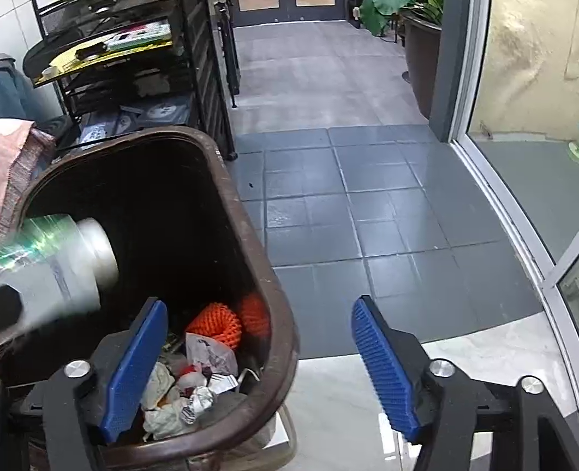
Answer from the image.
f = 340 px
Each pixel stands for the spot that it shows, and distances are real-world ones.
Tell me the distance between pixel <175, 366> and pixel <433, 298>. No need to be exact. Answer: 74 centimeters
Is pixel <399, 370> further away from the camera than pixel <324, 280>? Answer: no
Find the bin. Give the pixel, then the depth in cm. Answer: <275, 302>, 19 centimeters
